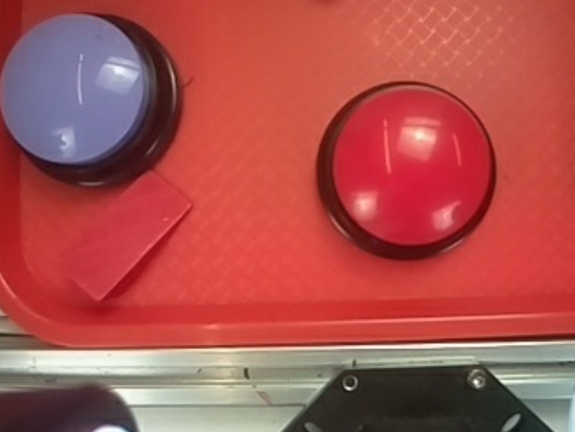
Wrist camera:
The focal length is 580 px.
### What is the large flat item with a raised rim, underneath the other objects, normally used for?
It is normally used for holding or carrying things.

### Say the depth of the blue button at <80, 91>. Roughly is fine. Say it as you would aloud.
Twenty-nine centimetres.

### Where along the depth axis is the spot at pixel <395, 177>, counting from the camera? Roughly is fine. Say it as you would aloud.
Twenty-seven centimetres.

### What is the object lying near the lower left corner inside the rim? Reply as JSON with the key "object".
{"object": "red rectangular block"}

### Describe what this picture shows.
A blue domed button, a red domed button and a red block rest on a red tray, with a metal rail and dark equipment along the bottom edge.

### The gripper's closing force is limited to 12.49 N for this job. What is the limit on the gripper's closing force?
12.49 N

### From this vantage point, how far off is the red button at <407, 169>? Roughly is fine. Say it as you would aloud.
Twenty-seven centimetres.

